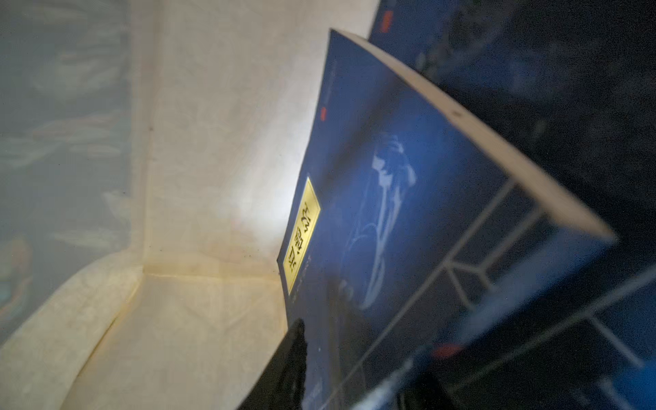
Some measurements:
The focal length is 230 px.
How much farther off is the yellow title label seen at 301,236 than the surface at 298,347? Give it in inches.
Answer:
By about 2.9 inches.
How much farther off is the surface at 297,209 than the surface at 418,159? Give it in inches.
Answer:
By about 3.6 inches.
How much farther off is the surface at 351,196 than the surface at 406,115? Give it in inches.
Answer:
By about 1.0 inches.
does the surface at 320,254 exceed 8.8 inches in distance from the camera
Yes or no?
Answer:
No.
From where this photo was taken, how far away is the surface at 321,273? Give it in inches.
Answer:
It's 4.9 inches away.
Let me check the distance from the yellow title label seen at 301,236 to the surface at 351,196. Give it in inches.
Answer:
Best guess: 2.5 inches.
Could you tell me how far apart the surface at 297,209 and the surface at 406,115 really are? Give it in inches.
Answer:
About 4.1 inches.
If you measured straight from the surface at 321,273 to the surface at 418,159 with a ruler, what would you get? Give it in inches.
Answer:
My estimate is 3.1 inches.
